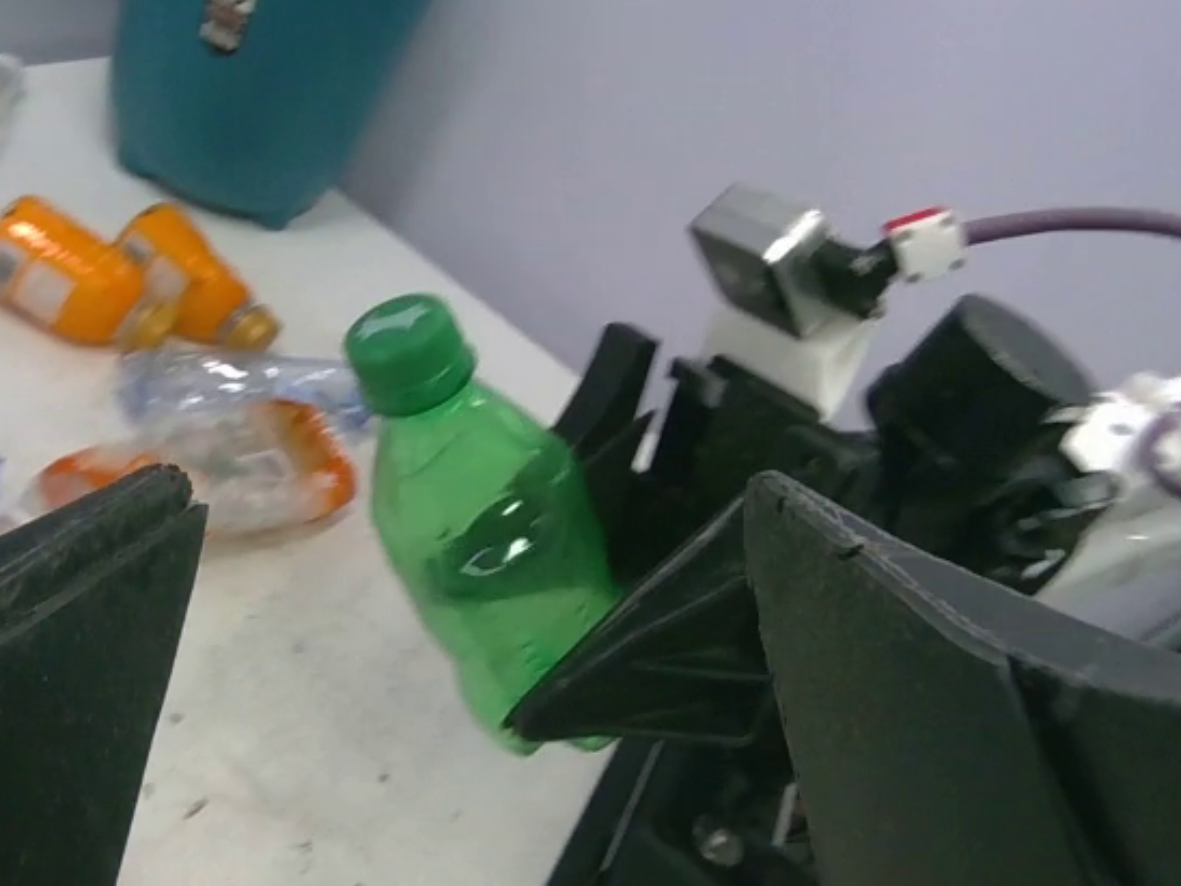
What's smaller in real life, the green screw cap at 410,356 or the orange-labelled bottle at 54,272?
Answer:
green screw cap
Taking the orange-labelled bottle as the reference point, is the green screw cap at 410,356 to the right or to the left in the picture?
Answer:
right
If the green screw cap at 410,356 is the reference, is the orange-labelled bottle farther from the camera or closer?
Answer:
farther
